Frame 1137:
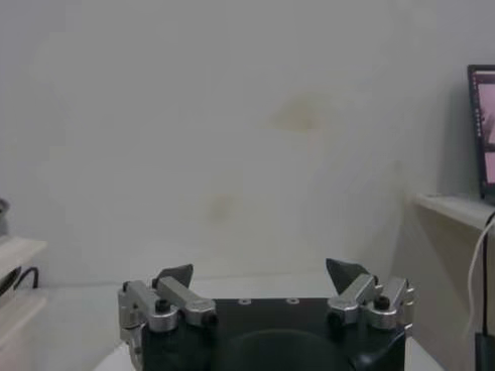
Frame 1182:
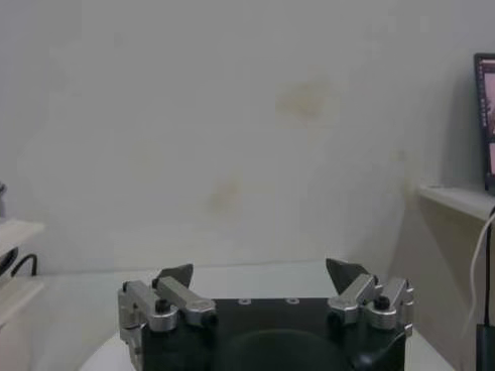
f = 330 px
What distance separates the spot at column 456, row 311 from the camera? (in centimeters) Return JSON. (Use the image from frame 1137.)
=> {"result_cm": 78.5}
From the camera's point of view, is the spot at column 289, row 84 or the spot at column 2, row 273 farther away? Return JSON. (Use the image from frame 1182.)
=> {"result": "spot at column 289, row 84"}
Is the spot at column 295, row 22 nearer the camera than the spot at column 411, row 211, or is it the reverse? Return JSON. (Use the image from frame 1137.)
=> {"result": "spot at column 295, row 22"}
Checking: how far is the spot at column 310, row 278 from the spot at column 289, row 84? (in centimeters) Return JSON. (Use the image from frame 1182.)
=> {"result_cm": 36.2}
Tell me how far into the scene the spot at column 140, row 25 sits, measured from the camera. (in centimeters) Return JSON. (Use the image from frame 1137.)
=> {"result_cm": 57.5}
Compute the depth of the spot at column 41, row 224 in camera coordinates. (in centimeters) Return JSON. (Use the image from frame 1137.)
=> {"result_cm": 60.8}
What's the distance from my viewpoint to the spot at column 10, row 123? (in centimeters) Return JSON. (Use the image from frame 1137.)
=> {"result_cm": 57.2}
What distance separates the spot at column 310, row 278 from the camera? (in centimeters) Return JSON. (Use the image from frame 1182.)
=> {"result_cm": 60.7}
